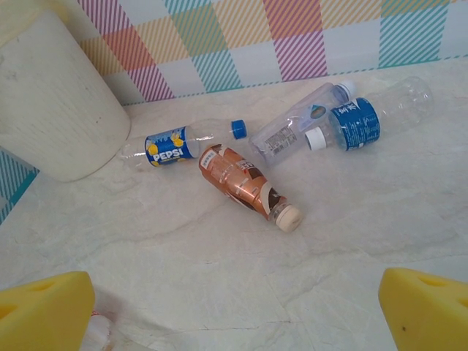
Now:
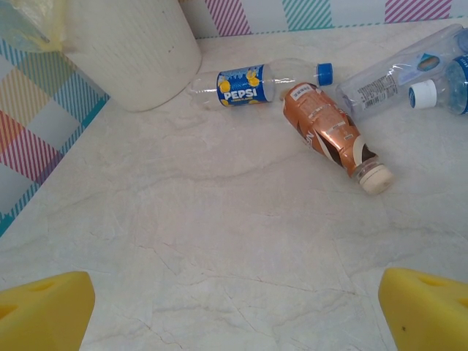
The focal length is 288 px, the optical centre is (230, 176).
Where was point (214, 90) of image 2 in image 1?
[143, 153]
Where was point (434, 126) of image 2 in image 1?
[330, 162]
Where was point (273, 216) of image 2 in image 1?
[211, 263]
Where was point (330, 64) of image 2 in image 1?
[241, 121]
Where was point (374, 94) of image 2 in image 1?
[278, 143]
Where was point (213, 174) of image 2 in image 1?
[151, 233]
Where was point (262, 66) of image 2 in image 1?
[184, 128]
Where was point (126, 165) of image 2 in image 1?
[62, 238]
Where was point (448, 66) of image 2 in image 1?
[328, 115]
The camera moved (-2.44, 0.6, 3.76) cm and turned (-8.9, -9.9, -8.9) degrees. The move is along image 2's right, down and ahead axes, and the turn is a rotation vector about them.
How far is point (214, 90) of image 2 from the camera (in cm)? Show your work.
Match in image 1: (143, 153)
Lens distortion: small
With the camera's turn undone = (143, 153) rotated by (8.9, 9.9, 8.9) degrees = (201, 99)
Parallax in x = 201 - 214 = -13 px
Pixels from centre = 201 - 230 = -29 px
Depth = (focal length · move right - pixels from centre · move ahead) / parallax = (288 · (-2.44) - (-29) · 3.76) / (-13) = (-702.72 - (-109.04)) / (-13) = -593.68 / (-13) = 45.7 cm
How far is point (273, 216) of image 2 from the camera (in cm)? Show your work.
Match in image 1: (211, 263)
Lens distortion: small
With the camera's turn undone = (211, 263) rotated by (8.9, 9.9, 8.9) degrees = (251, 216)
Parallax in x = 251 - 273 = -22 px
Pixels from centre = 251 - 230 = 21 px
Depth = (focal length · move right - pixels from centre · move ahead) / parallax = (288 · (-2.44) - 21 · 3.76) / (-22) = (-702.72 - 78.96) / (-22) = -781.68 / (-22) = 35.5 cm
